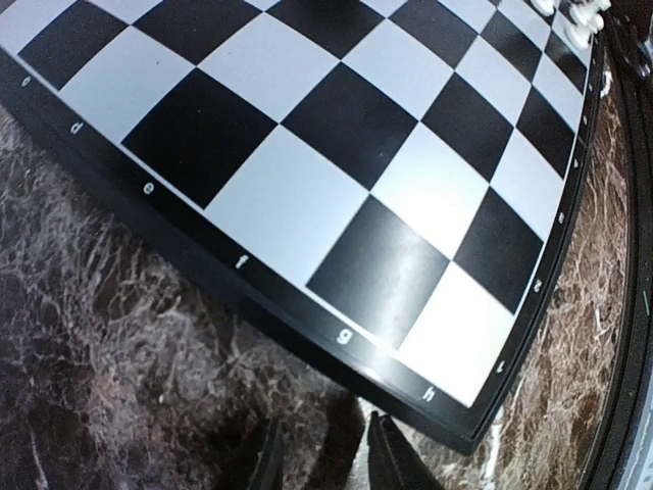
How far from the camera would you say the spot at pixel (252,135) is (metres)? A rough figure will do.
0.09 metres
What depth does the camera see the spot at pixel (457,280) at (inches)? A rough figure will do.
4 inches
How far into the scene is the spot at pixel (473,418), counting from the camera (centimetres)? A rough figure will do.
9 centimetres
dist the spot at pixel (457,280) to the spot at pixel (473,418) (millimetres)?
43 millimetres
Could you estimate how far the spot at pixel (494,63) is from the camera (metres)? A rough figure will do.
0.11 metres
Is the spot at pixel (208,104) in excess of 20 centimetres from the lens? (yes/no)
No
